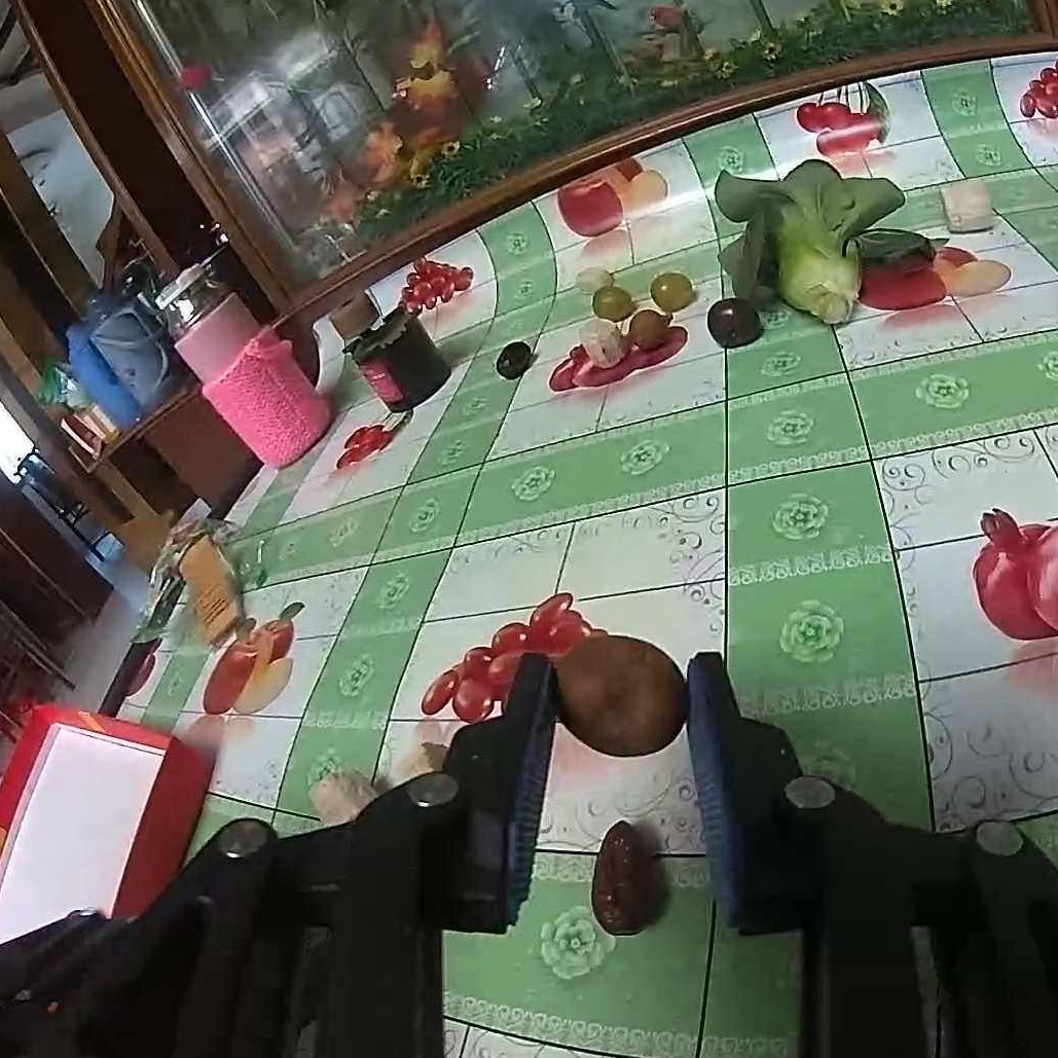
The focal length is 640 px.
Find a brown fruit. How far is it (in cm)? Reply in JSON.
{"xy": [620, 688], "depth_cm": 10.9}
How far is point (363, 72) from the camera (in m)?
0.975
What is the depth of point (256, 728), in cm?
26.3
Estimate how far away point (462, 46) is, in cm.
94.3
